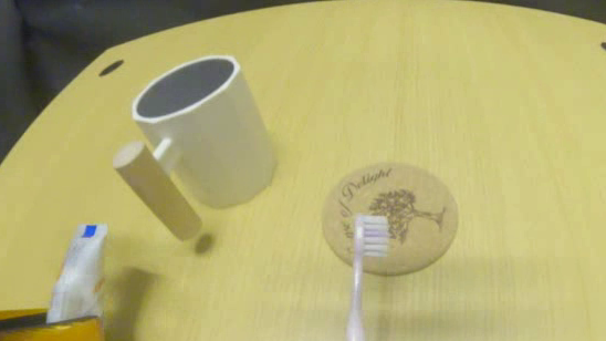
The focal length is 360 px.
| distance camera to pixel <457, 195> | 20cm |
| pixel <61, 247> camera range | 26cm |
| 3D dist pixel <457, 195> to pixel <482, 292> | 7cm |
